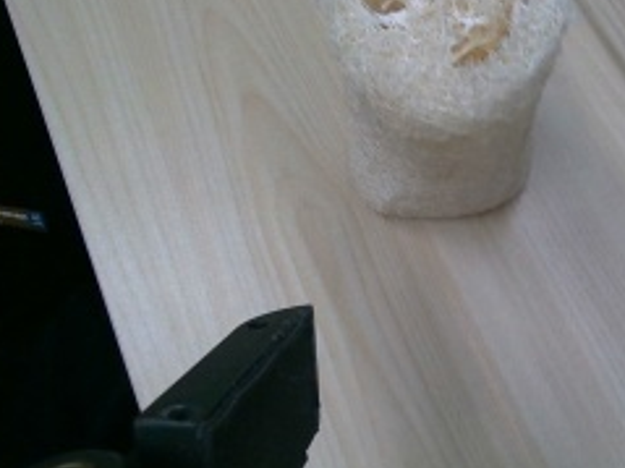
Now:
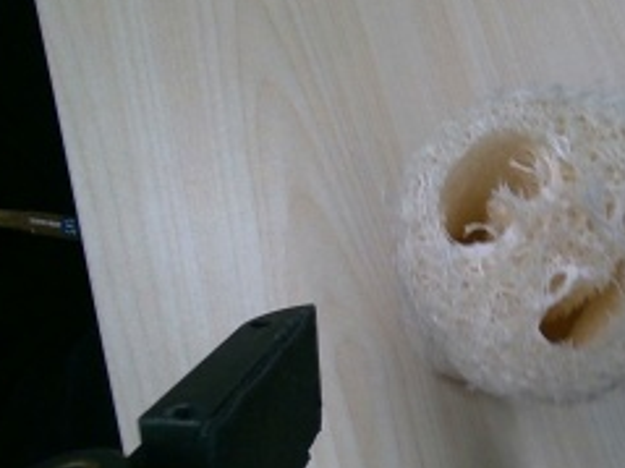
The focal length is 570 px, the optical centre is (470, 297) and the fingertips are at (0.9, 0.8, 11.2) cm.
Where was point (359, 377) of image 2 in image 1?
[321, 233]
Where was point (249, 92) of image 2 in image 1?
[196, 20]
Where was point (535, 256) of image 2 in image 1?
[438, 12]
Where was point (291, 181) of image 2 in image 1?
[241, 86]
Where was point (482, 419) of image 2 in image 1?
[434, 248]
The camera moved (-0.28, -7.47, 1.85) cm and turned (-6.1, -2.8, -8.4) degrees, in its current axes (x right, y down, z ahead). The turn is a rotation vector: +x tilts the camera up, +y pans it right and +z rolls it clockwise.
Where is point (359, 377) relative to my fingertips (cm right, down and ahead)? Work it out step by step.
In image 1: (321, 233)
Lens distortion: small
Without the rotation = (321, 233) rotated by (6.1, 2.8, 8.4) degrees = (363, 152)
Parallax in y = 152 - 377 = -225 px
Pixels from centre = 152 - 297 = -145 px
Depth = (focal length × move down - pixels from centre × move ahead) / parallax = (570 × (-7.47) - (-145) × 1.85) / (-225) = (-4257.9 - (-268.25)) / (-225) = -3989.65 / (-225) = 17.7 cm
Right of the camera = (x - centre x) × depth / focal length = (359 - 470) × 17.7 / 570 = -3.4 cm
Down from the camera = (y - centre y) × depth / focal length = (377 - 297) × 17.7 / 570 = 2.5 cm
From the fingertips = (right, down, depth) - fingertips = (-3.4, 2.5, 17.7) - (0.9, 0.8, 11.2) = (-4.3, 1.7, 6.5) cm
Between the fingers? no
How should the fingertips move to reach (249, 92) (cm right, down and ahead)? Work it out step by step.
In image 1: (196, 20)
Lens distortion: small
Without the rotation = (196, 20) rotated by (6.1, 2.8, 8.4) degrees = (263, -90)
Parallax in y = -90 - 92 = -182 px
Pixels from centre = -90 - 297 = -387 px
Depth = (focal length × move down - pixels from centre × move ahead) / parallax = (570 × (-7.47) - (-387) × 1.85) / (-182) = (-4257.9 - (-715.95)) / (-182) = -3541.95 / (-182) = 19.5 cm
Right of the camera = (x - centre x) × depth / focal length = (249 - 470) × 19.5 / 570 = -7.6 cm
Down from the camera = (y - centre y) × depth / focal length = (92 - 297) × 19.5 / 570 = -7.0 cm
From the fingertips = (right, down, depth) - fingertips = (-7.6, -7.0, 19.5) - (0.9, 0.8, 11.2) = (-8.5, -7.8, 8.3) cm
Between the fingers? no
